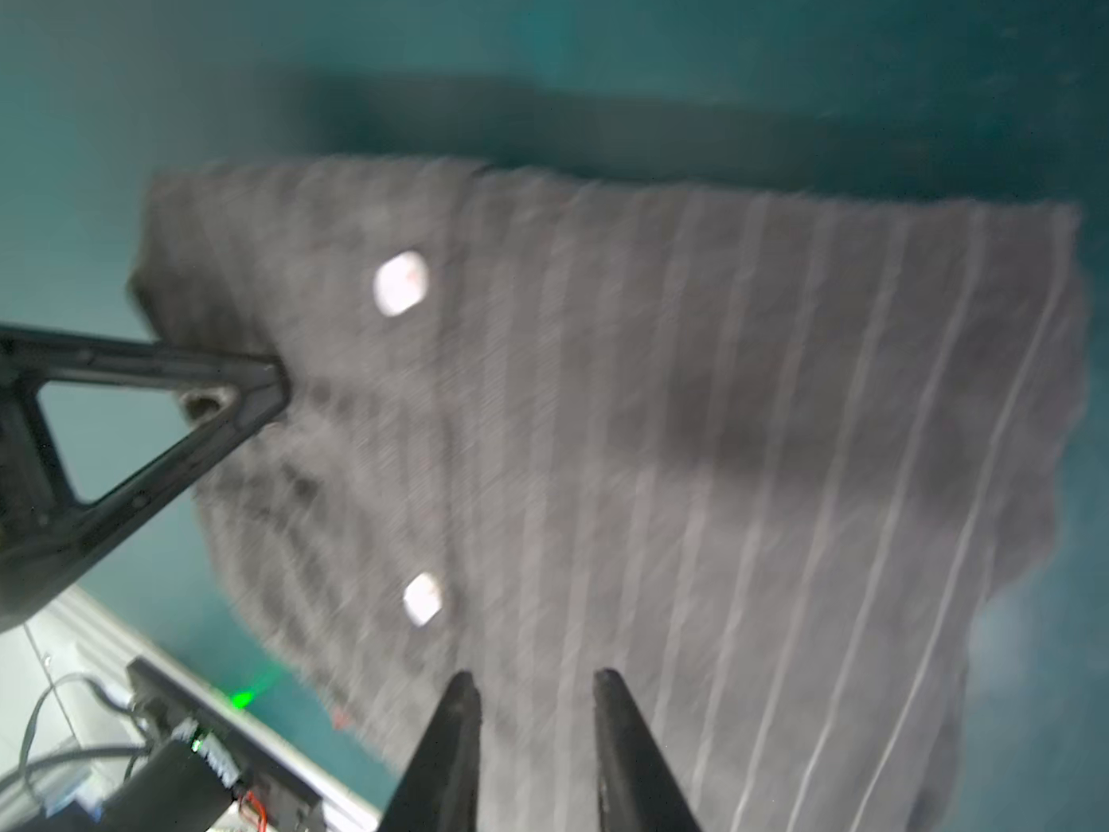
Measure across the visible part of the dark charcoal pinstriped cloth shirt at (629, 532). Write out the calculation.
Real size ≈ 23.5 cm
Endpoints: (198, 499), (1034, 563)
Apparent size = sqrt((1034 - 198)^2 + (563 - 499)^2) = 838 px
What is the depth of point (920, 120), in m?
0.102
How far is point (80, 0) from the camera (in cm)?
20.0
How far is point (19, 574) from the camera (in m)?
0.107
